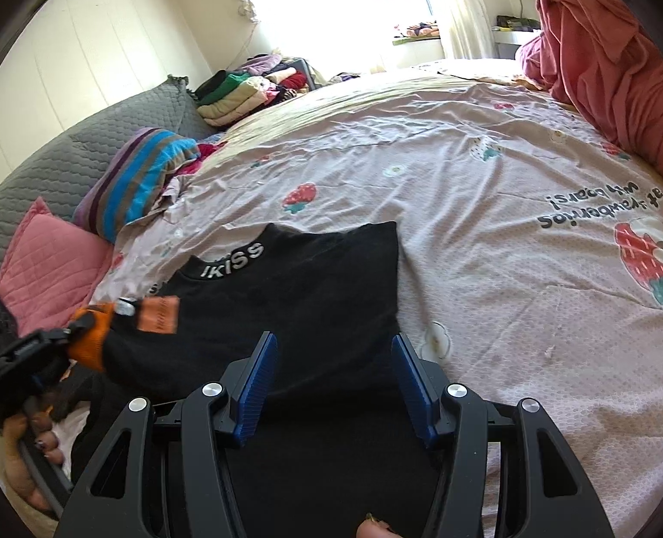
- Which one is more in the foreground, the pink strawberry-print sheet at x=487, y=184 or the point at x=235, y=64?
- It looks like the pink strawberry-print sheet at x=487, y=184 is nearer.
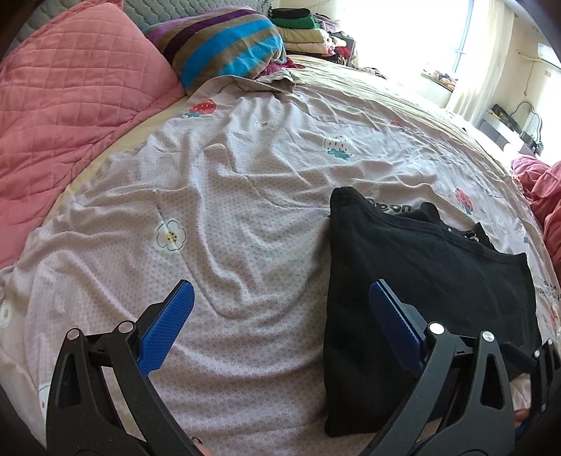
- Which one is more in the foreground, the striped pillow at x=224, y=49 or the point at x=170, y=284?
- It looks like the point at x=170, y=284 is nearer.
